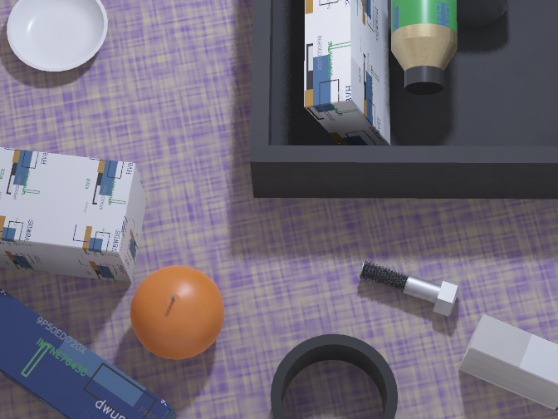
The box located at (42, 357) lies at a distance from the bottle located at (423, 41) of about 14 in.
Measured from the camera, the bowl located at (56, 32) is 41 in away.
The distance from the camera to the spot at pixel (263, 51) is 38 in.
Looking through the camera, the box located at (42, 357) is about 36 in away.
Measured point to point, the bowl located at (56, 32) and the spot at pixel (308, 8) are 9 in apart.
